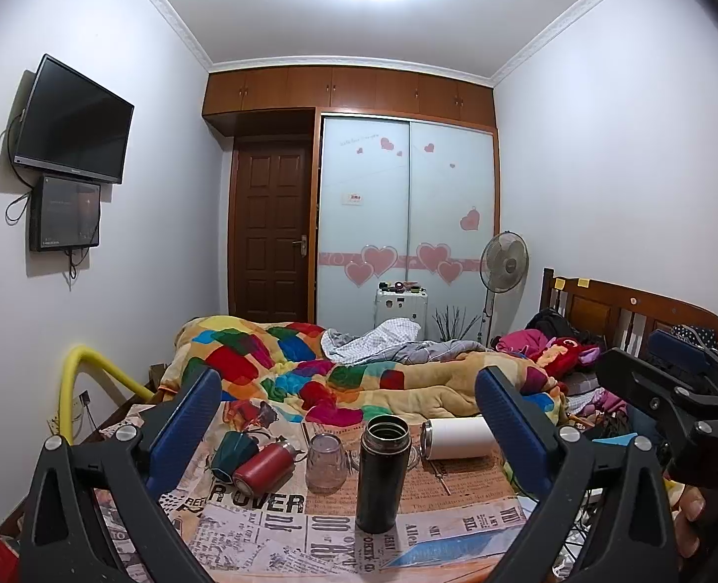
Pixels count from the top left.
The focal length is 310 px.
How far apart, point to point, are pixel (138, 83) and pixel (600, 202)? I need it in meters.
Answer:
About 2.648 m apart.
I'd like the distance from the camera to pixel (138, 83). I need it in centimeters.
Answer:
The camera is 109.0 cm from pixel (138, 83).
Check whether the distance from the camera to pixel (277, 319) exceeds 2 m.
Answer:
Yep
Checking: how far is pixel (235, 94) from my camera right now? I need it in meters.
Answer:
About 2.038 m from the camera.
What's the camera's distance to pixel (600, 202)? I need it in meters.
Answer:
Depth: 1.178 m.
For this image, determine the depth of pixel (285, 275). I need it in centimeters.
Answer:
297.2 cm from the camera.
